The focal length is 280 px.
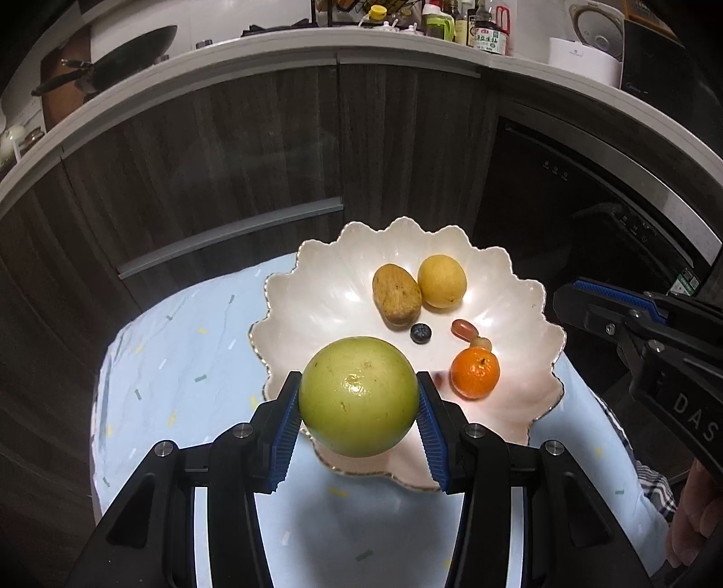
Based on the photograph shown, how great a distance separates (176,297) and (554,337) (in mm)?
456

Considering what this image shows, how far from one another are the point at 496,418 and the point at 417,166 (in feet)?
1.935

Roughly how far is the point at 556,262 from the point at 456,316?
432 millimetres

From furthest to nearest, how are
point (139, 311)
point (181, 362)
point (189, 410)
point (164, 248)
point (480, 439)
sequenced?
point (139, 311) → point (164, 248) → point (181, 362) → point (189, 410) → point (480, 439)

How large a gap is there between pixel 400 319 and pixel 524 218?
52.8 cm

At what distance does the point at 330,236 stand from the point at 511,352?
1.720 ft

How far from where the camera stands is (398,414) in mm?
86

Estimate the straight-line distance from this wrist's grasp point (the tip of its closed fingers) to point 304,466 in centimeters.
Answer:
13.2

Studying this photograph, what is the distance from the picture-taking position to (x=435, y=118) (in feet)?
1.687

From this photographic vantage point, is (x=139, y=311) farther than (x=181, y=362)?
Yes

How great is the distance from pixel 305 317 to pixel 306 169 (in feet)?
1.274

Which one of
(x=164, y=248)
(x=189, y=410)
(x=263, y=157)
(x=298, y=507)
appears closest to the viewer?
(x=298, y=507)

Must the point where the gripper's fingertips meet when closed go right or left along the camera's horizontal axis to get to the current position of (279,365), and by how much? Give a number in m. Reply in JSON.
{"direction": "left", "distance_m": 0.064}

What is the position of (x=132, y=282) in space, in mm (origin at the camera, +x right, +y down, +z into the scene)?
(-554, -62, 512)

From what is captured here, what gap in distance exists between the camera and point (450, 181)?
0.665 metres

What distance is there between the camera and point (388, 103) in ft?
1.510

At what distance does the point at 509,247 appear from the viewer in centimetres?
66.2

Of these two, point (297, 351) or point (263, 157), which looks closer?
point (297, 351)

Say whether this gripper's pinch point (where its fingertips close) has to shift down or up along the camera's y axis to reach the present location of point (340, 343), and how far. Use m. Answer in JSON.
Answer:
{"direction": "up", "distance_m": 0.022}

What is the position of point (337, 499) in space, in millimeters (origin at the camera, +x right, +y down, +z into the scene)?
(-17, 155, 187)

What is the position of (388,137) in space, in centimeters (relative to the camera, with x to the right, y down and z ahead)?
(6.6, -37.3, 52.3)

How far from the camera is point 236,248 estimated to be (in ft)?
1.923

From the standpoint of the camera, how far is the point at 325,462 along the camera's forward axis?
150 mm

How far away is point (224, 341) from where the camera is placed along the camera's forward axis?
0.943 feet

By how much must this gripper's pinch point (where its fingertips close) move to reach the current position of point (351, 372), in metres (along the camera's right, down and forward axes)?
(-0.002, -0.014, -0.043)

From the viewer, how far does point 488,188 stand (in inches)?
25.61

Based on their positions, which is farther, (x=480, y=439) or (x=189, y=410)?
(x=189, y=410)
